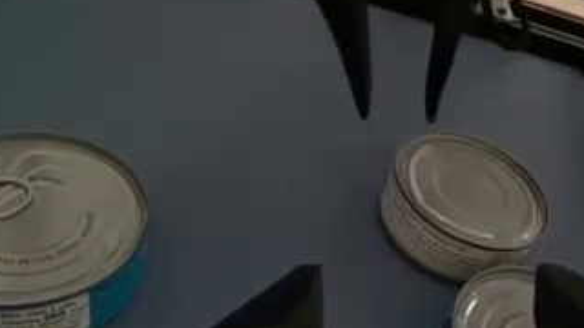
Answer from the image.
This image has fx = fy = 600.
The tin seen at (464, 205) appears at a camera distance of 29.3 cm.
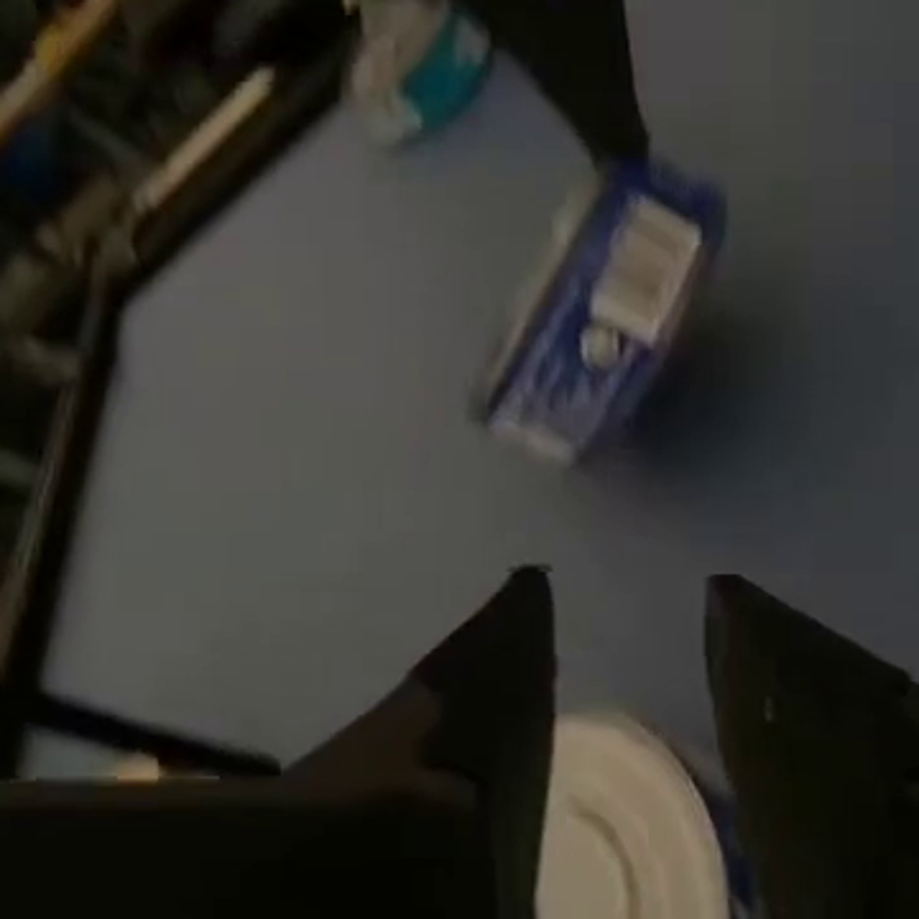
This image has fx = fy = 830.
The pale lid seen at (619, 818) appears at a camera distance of 16.8 cm.
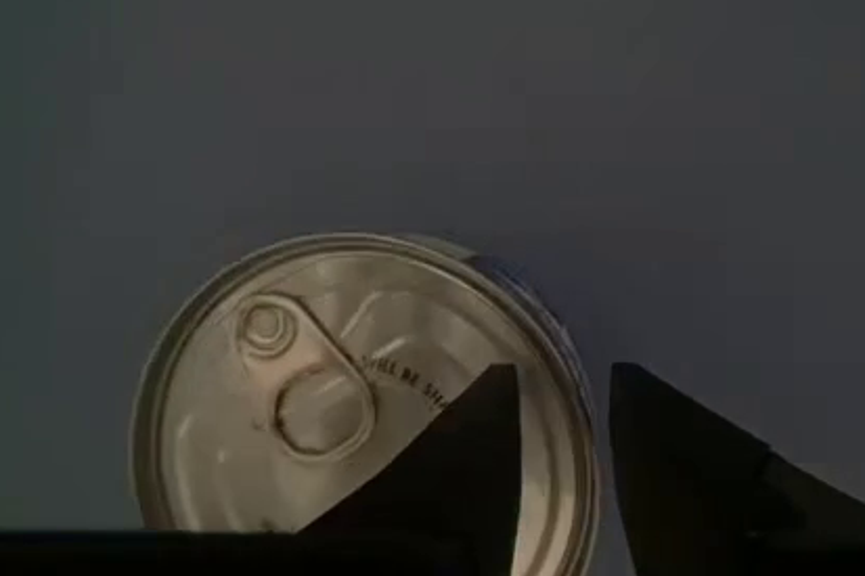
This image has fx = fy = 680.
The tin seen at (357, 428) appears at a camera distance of 10.7 cm.
